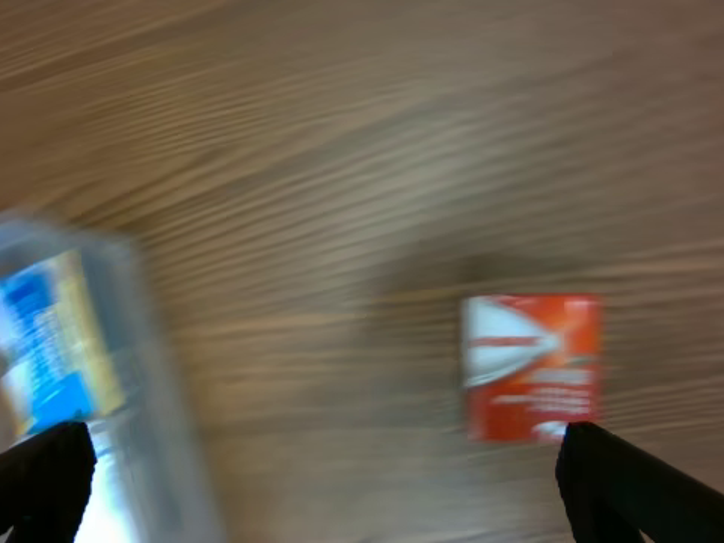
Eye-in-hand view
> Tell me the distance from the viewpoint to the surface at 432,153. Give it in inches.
12.3 inches
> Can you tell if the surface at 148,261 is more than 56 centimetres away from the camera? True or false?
false
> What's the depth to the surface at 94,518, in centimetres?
33.3 centimetres
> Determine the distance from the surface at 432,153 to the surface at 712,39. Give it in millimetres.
165 millimetres
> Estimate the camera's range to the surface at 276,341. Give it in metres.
0.332 metres
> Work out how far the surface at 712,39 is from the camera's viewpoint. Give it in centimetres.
29.3 centimetres
